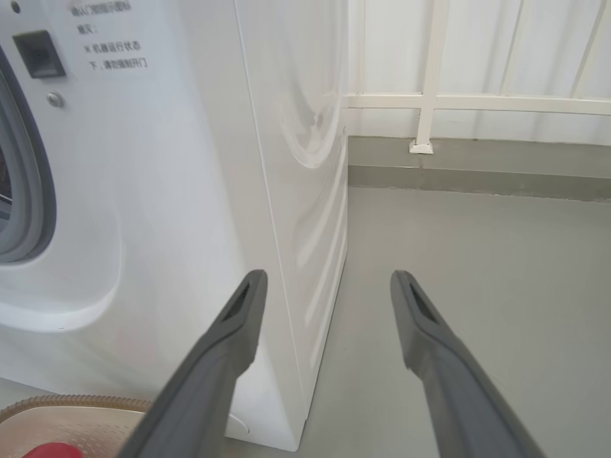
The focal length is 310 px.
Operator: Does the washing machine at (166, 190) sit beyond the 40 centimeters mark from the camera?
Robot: no
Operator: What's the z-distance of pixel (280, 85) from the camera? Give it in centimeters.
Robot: Its depth is about 23.7 centimeters.
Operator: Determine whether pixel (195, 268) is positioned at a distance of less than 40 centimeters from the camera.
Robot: yes
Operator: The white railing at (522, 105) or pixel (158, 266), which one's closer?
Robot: Pixel (158, 266) is nearer the lens.
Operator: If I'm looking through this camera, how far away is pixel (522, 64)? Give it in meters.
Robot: Looks like 0.995 meters.
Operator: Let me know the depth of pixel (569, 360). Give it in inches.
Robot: Roughly 19.6 inches.
